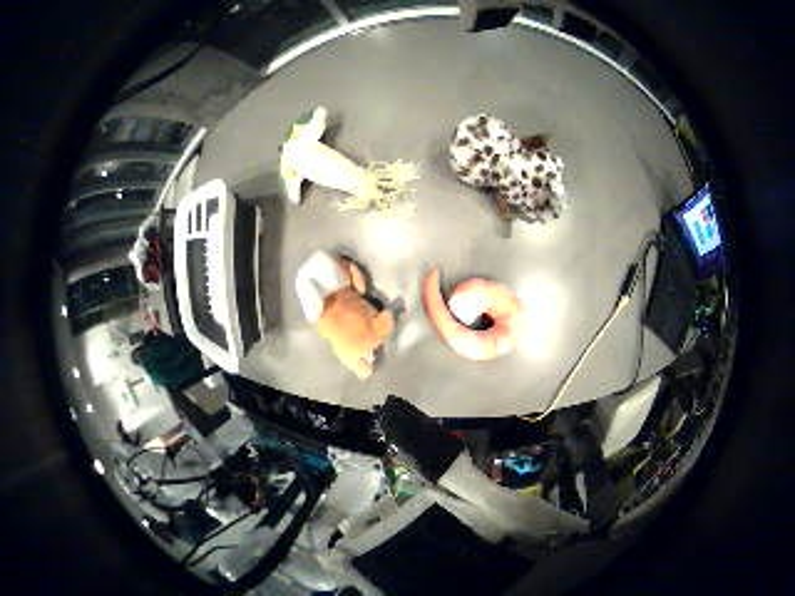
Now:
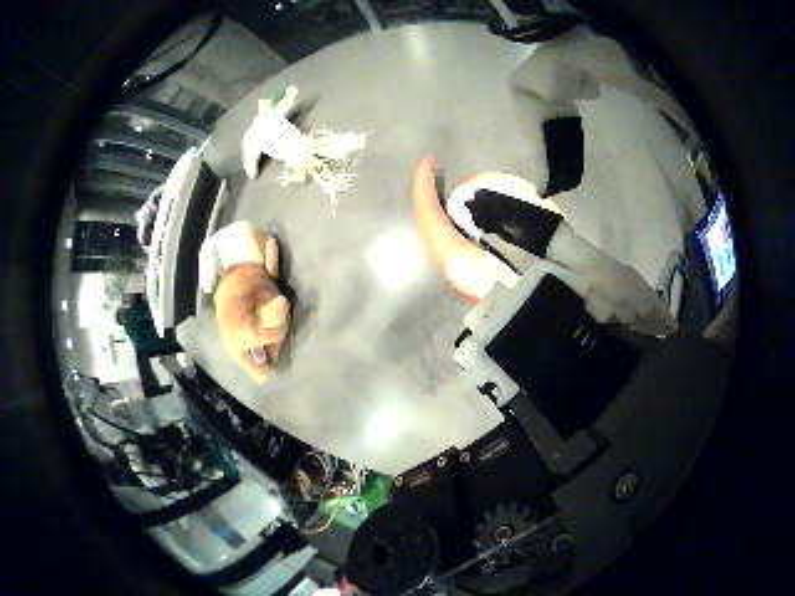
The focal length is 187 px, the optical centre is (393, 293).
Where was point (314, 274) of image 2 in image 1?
[397, 285]
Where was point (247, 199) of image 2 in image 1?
[294, 225]
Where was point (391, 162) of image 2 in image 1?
[444, 190]
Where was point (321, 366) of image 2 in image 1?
[414, 350]
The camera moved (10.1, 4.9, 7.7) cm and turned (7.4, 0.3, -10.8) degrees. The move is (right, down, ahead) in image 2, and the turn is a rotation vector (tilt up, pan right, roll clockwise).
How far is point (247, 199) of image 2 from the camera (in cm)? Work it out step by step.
Same point in image 1: (294, 225)
Lens distortion: too large to triangulate
Depth by eye ~ 26.4 cm
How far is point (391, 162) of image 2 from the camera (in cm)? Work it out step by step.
Same point in image 1: (444, 190)
Lens distortion: too large to triangulate
Depth by eye ~ 19.0 cm
